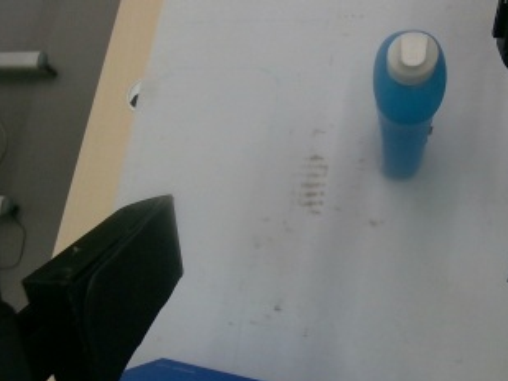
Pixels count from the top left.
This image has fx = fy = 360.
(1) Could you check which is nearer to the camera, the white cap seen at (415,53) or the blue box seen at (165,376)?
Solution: the white cap
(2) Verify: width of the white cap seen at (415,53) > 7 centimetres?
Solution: no
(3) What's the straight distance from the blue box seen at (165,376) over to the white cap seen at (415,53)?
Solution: 14.6 inches
